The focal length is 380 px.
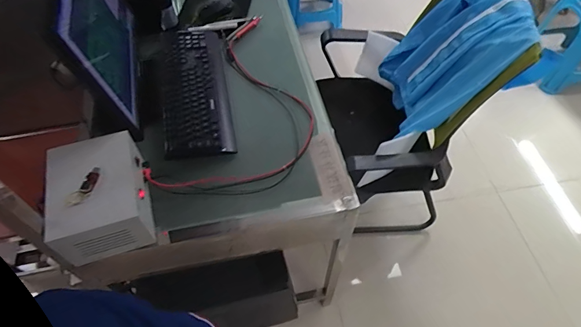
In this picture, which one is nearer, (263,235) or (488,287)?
(263,235)

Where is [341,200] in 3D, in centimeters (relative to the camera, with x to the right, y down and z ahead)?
(10.7, 7.8, 79.9)

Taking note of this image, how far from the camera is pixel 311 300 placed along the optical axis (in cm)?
128.8

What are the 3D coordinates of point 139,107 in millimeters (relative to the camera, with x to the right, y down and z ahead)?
(-357, -132, 904)

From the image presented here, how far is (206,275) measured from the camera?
34.91 inches

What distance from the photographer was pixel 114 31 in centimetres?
103.1

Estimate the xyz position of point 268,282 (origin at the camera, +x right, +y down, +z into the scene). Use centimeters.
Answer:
(-5.3, 28.8, 92.8)

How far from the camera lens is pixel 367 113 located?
1376 mm

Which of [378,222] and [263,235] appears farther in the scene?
[378,222]

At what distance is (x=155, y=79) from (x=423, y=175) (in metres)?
0.826

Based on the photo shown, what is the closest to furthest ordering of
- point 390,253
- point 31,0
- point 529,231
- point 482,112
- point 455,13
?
point 455,13, point 31,0, point 390,253, point 529,231, point 482,112

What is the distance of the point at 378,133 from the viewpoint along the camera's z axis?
133.5cm

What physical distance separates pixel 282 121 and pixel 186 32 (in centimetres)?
39.3

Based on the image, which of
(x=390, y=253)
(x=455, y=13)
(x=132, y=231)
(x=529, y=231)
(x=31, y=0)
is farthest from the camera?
(x=529, y=231)

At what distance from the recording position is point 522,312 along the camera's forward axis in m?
1.567

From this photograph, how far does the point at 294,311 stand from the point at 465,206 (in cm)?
92.9

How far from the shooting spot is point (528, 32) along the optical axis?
2.858 ft

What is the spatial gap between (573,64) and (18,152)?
239.5 cm

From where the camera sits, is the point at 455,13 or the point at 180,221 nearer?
the point at 180,221

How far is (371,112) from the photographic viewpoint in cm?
138.4

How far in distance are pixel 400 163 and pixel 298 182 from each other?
34.9 centimetres

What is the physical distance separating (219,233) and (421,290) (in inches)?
50.82

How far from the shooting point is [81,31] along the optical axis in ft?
3.444
